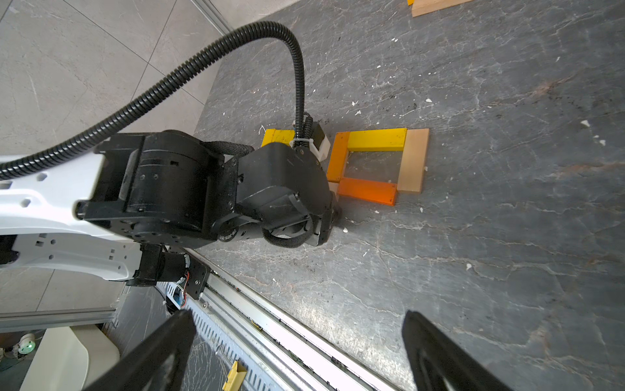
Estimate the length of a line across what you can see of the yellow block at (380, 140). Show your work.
Real size ≈ 8.9 cm
Opposite edges: (348, 142), (405, 139)
Apparent size = √((405 - 348)² + (142 - 139)²) = 57 px
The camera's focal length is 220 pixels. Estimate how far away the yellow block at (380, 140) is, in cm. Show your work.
Depth = focal length · real size / apparent size = 220 · 8.9 / 57 = 34.4 cm
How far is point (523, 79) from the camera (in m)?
0.278
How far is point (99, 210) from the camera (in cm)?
14.5
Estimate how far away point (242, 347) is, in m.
0.393
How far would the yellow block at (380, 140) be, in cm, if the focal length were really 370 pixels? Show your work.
Depth = focal length · real size / apparent size = 370 · 8.9 / 57 = 57.8 cm
